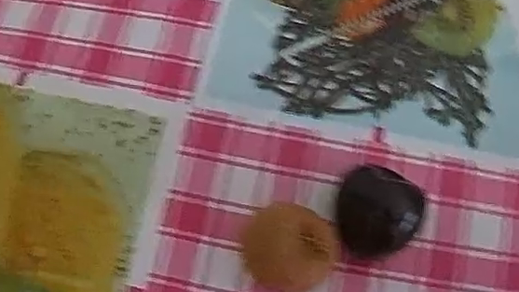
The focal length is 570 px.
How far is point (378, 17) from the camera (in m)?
0.202
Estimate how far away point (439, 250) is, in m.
0.174
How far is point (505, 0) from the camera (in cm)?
20.8
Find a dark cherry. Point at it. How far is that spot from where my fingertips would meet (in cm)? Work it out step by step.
Where the fingertips would meet: pixel (295, 281), depth ≈ 13.1 cm
Dark cherry: pixel (381, 209), depth ≈ 15.5 cm
Ahead = object depth - fingertip depth = 15.5 - 13.1 = 2.4 cm
Right of the fingertips ≈ 2.4 cm
Down from the fingertips ≈ -1.4 cm
Straight-line distance = √(ahead² + right² + down²) = √(2.4² + 2.4² + (-1.4)²) = 3.7 cm
